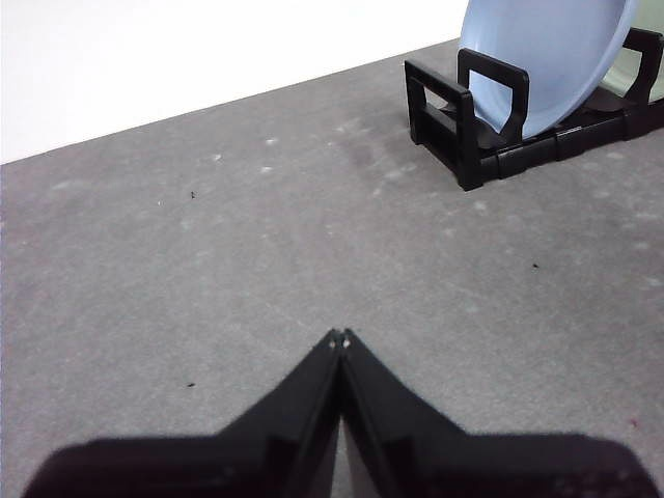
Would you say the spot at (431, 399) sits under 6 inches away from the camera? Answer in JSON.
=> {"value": false}
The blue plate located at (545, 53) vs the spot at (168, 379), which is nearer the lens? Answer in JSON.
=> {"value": "spot at (168, 379)"}
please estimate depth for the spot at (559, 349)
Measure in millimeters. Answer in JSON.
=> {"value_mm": 243}
